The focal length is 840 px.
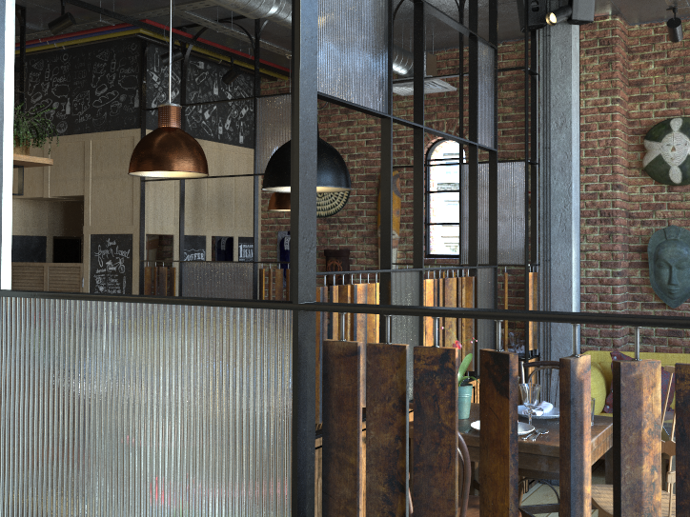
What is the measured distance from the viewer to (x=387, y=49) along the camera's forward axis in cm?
361

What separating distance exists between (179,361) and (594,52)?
5.86 m

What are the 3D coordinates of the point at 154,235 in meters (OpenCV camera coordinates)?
(-1.61, -0.19, 7.06)

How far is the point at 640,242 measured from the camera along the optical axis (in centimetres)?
673

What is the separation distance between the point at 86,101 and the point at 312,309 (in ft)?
21.5

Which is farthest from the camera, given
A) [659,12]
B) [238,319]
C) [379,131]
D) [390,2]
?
[379,131]

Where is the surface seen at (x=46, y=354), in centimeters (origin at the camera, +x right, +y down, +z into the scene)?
(-54, 18, 151)

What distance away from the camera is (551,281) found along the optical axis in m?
5.53

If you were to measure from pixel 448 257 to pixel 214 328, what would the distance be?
20.8 ft

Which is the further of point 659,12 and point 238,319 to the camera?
point 659,12

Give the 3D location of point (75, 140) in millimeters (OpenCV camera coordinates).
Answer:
(-2366, -1037, 7244)

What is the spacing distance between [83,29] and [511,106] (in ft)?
11.7

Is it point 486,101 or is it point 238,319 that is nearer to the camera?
point 238,319

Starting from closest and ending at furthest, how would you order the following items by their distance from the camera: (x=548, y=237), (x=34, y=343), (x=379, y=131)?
(x=34, y=343)
(x=548, y=237)
(x=379, y=131)

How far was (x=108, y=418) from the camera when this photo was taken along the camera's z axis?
56.6 inches

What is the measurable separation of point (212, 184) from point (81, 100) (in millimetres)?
1377

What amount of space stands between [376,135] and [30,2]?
10.7 feet

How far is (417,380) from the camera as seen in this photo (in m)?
1.16

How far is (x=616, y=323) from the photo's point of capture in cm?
102

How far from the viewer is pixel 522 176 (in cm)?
536

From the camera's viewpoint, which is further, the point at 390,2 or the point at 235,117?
the point at 235,117

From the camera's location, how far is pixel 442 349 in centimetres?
115

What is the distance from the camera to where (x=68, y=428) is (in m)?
1.48
